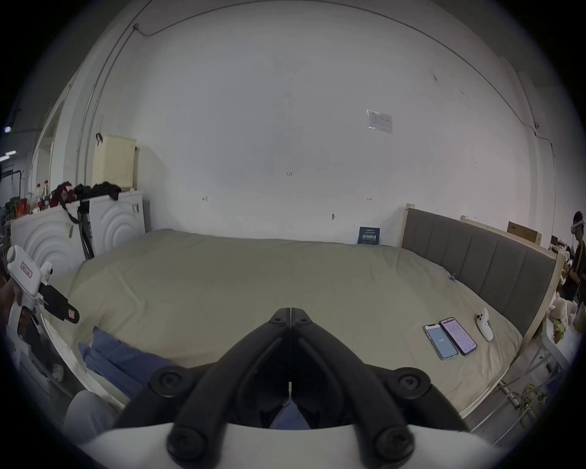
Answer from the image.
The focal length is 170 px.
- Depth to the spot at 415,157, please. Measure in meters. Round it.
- Approximately 1.10 m
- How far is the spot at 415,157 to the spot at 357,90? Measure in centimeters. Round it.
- Approximately 71 cm
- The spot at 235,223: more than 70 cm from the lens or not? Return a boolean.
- True
